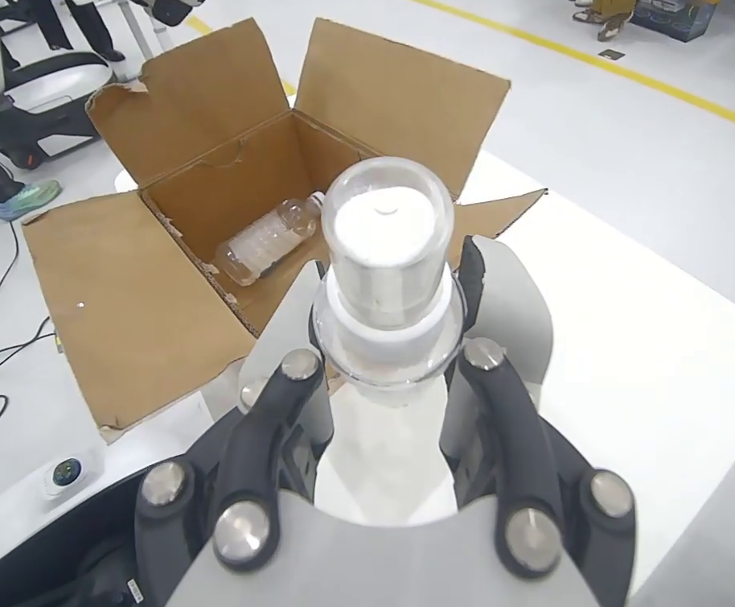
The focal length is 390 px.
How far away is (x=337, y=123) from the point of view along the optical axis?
48.2 cm

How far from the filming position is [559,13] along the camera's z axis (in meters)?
2.32

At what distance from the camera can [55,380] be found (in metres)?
1.28

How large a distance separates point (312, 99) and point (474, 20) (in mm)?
2609

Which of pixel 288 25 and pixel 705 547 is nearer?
pixel 705 547

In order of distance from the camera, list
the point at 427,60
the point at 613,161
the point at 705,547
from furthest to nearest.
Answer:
1. the point at 613,161
2. the point at 705,547
3. the point at 427,60

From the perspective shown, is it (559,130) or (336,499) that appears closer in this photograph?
(336,499)

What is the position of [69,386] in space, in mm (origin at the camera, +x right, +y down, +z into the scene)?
(-931, 260, 1258)

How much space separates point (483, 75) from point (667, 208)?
143.5 cm

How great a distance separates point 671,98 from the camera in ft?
5.55

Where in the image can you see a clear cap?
[385,248]

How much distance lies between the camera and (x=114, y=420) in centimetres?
27.8

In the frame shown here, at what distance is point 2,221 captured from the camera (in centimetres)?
175.9

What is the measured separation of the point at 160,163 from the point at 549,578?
0.55 m

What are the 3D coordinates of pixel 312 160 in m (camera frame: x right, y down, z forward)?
(-0.087, -0.214, 0.574)

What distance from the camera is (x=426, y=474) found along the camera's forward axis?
40.2 centimetres

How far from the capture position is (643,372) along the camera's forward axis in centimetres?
41.9

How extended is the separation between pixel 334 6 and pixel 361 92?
3.04 meters
